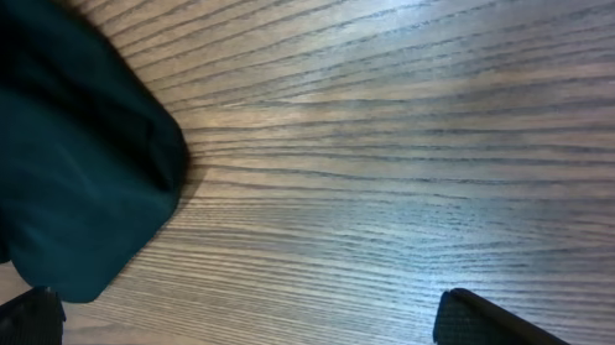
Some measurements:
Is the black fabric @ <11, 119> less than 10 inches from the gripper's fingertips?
yep
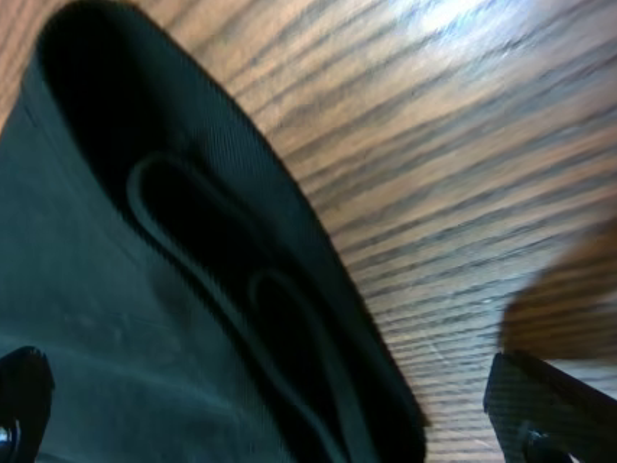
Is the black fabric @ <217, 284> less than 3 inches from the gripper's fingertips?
yep
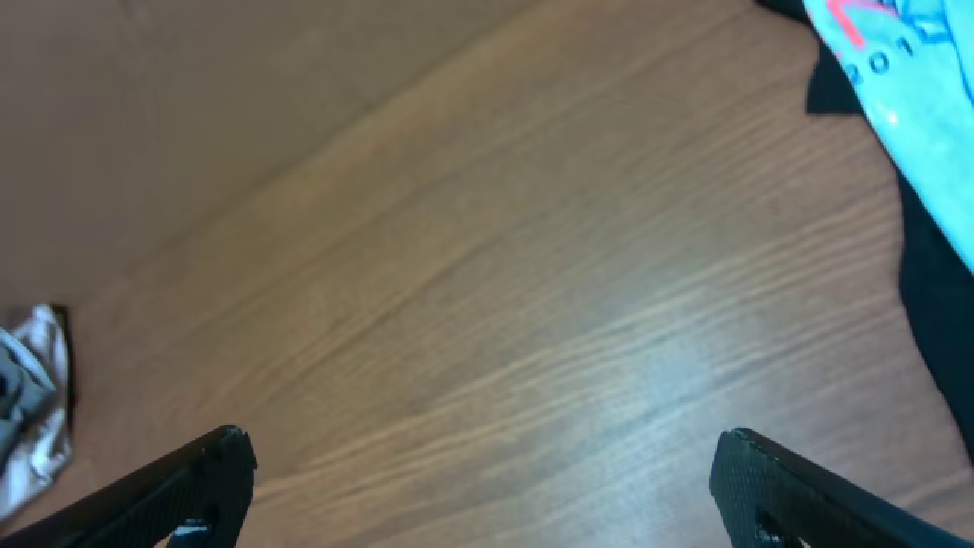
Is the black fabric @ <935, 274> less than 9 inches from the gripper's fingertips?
nope
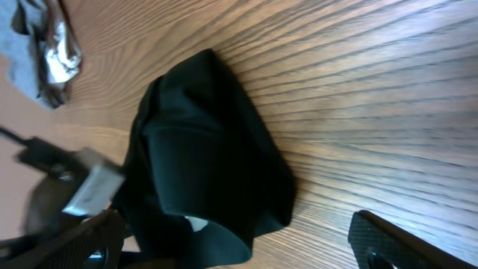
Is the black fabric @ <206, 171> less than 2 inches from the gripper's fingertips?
nope
